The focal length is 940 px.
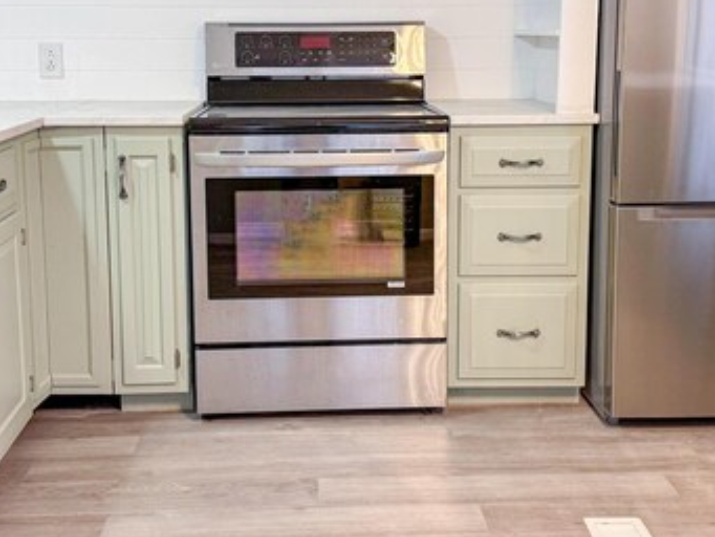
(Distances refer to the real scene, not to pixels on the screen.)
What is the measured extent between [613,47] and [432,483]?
4.22ft

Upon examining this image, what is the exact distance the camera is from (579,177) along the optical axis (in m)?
2.76

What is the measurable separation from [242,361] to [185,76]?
1.04 meters

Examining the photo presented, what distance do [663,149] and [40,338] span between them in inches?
72.8

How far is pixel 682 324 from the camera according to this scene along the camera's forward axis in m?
2.72

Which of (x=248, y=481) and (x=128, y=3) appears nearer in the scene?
(x=248, y=481)

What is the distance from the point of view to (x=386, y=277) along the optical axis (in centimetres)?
278

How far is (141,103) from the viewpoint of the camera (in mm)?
3020

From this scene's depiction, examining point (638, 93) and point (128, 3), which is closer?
point (638, 93)

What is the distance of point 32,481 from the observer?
248 cm

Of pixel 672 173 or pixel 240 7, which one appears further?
pixel 240 7

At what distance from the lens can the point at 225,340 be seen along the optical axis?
2.78m

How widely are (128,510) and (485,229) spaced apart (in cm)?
124

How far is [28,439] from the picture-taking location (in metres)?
2.72

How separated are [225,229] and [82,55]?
37.3 inches

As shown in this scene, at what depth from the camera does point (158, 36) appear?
10.3ft

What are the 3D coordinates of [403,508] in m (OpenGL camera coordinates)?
(0.11, -0.58, -2.35)

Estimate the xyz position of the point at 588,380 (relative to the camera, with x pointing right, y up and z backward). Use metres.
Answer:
(0.71, -0.34, -2.97)

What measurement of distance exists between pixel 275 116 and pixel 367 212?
385mm

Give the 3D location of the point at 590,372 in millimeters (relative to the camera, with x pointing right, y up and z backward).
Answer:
(714, -314, -2944)

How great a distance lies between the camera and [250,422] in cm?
284
